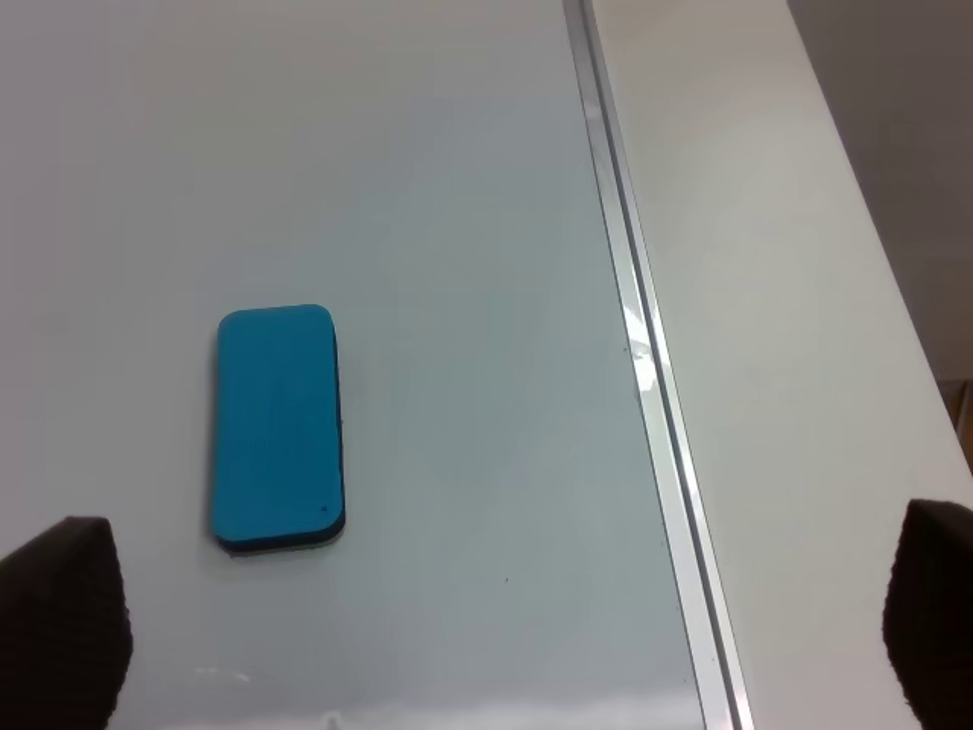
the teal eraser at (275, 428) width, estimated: 5.1 centimeters
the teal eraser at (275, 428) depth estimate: 38.2 centimeters
